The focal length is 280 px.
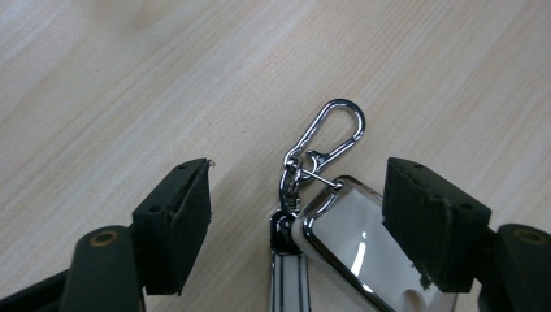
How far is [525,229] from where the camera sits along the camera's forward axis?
6.3 centimetres

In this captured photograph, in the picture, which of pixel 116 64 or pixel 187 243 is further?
pixel 116 64

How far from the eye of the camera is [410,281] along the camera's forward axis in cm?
10.5

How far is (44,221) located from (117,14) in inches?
3.77

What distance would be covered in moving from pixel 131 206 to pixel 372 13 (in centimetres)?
14.5

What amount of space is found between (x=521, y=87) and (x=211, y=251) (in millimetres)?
171

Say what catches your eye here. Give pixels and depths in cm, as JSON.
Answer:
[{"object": "fob", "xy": [351, 239], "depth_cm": 10.4}, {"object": "carabiner clip", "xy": [338, 130], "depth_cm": 13.0}]

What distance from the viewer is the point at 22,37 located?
12.5 cm

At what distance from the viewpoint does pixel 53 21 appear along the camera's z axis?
12.7cm

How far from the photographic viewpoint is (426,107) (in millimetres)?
136

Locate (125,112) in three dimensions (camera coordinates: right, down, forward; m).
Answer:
(-0.066, -0.019, 0.123)

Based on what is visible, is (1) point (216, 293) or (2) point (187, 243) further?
(1) point (216, 293)

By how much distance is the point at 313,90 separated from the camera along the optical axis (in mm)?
132

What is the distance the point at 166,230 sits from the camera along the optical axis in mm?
63

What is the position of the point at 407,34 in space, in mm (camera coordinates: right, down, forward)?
(67, -62, 142)

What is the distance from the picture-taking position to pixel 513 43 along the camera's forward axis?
0.480ft

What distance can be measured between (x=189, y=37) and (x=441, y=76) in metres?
0.12

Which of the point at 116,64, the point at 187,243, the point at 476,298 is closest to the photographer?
the point at 187,243
